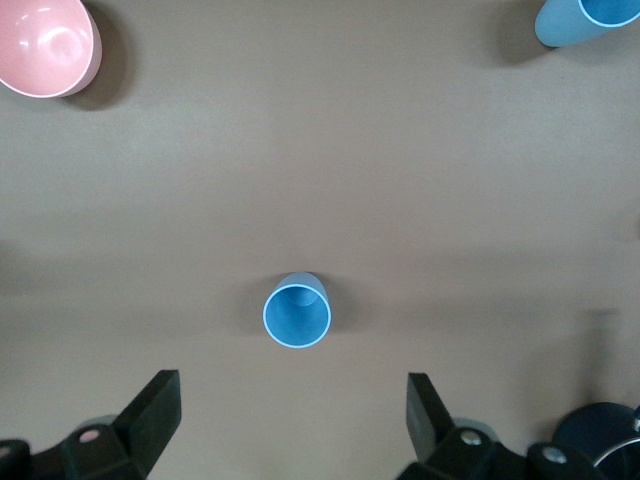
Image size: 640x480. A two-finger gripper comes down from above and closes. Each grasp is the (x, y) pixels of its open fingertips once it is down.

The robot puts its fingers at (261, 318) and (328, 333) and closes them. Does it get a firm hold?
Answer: Yes

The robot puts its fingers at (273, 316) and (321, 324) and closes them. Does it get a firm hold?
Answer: No

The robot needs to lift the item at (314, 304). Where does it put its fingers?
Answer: [[262, 302], [334, 315]]

